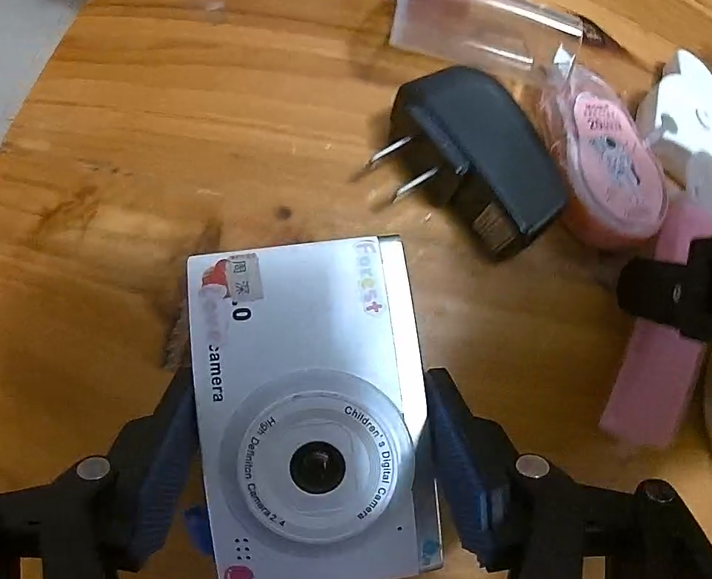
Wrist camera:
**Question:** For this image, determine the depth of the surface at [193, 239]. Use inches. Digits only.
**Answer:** 5.1

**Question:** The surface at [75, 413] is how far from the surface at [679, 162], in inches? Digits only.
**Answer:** 9.1

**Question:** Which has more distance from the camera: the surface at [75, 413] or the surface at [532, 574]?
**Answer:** surface at [75, 413]

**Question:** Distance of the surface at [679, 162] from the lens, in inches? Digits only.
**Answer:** 5.7

